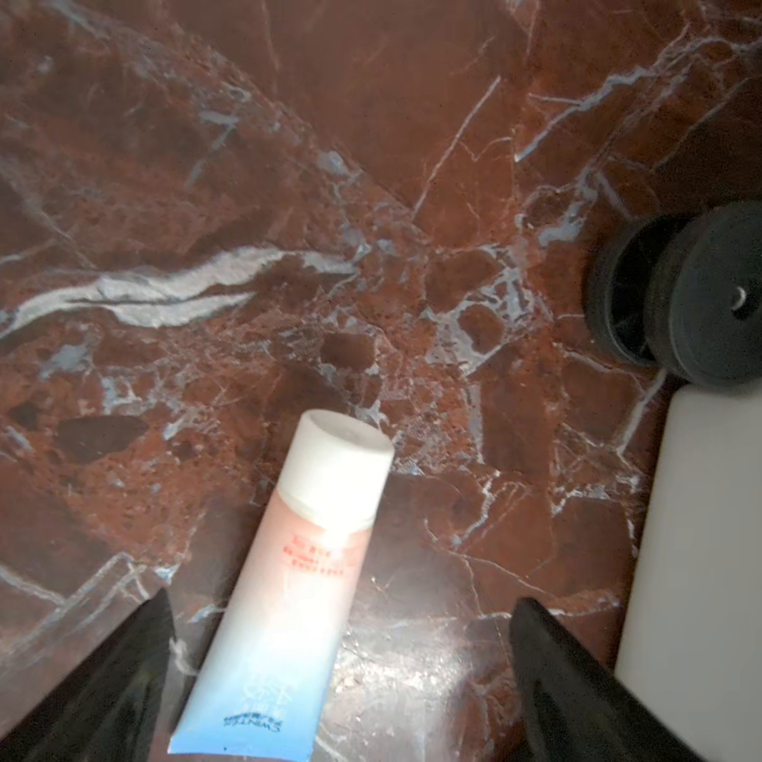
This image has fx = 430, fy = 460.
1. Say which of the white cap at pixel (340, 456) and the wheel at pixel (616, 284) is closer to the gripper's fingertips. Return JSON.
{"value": "white cap"}
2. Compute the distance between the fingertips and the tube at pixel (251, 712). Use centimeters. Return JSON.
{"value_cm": 9.0}
